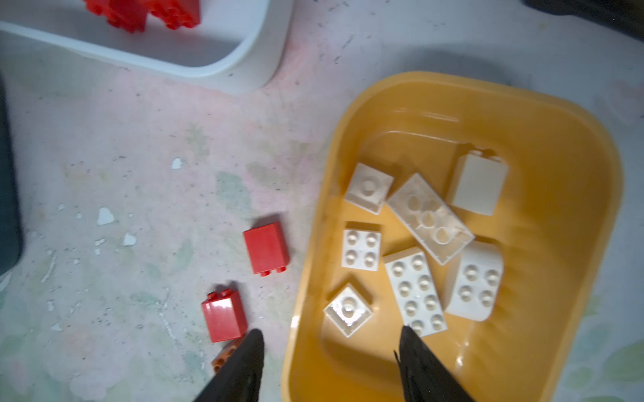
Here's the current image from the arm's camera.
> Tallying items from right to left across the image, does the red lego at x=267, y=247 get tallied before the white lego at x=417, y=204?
no
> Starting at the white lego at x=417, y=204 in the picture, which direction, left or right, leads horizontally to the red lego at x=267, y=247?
left
